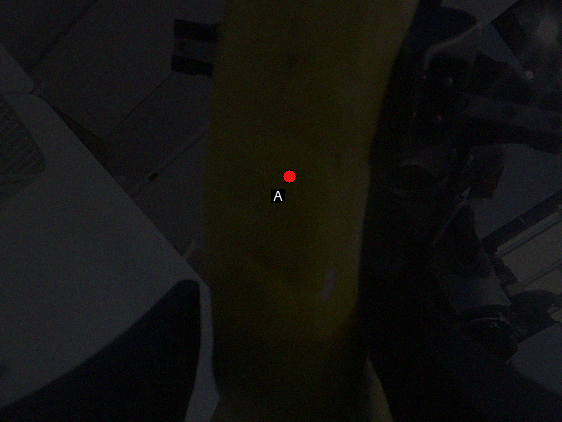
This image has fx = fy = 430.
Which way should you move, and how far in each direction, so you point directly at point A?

0.1 centimeters left and 4.5 centimeters up to line up with point A.

